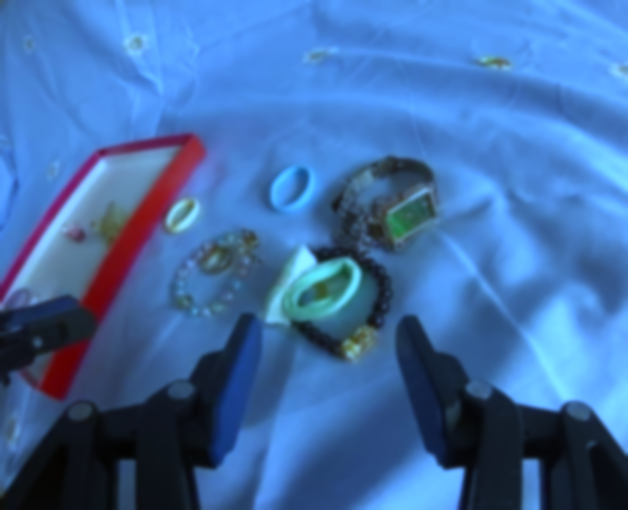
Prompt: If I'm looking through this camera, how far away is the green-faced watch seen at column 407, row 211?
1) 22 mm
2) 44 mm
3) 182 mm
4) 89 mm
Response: 3

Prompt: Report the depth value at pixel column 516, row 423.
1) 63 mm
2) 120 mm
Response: 1

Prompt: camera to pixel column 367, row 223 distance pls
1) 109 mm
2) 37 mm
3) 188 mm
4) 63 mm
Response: 3

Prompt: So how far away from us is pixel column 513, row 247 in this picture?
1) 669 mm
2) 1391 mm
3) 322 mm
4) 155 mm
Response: 4

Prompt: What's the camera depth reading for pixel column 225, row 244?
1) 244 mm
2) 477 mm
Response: 1

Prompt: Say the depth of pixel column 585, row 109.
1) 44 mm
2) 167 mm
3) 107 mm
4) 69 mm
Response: 2

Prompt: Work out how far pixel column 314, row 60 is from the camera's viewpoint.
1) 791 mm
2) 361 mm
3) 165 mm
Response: 2

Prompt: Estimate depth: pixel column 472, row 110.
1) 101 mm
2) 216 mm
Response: 2

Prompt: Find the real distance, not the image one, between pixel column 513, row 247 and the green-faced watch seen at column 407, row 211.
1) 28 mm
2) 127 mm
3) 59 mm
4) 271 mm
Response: 3

